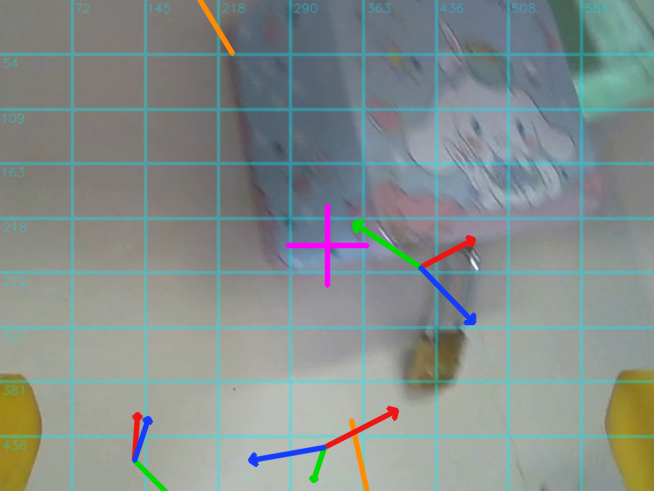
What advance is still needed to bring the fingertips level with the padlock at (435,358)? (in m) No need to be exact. About 0.14 meters
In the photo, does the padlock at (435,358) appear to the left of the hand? No
